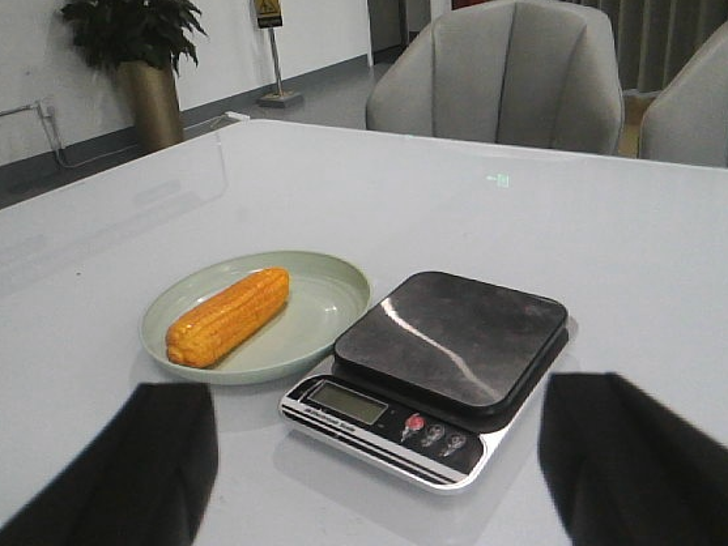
Prompt: Can you tell how far the spot at pixel [20, 319] is from the camera, in cm? Leave out the unit.
Response: 62.4

Prompt: What's the as-the-crow-flies distance from the spot at pixel [664, 131] to the spot at pixel [38, 472], in cm? Leave out the unit.
Response: 96.7

Prompt: Can you tell me which is farther away, the spot at pixel [390, 171] or the spot at pixel [38, 472]?
Response: spot at pixel [390, 171]

Prompt: Work out how far the spot at pixel [506, 123] is from the spot at pixel [136, 473]. Measure in cm. Leave out the unit.
Response: 123.7

Prompt: what is distance of the spot at pixel [506, 123] to the camera
Measure in cm. Leave out the unit.
Response: 124.4

Prompt: Report the depth value at the spot at pixel [136, 473]. Measure in cm. Leave out the unit.
Response: 8.9

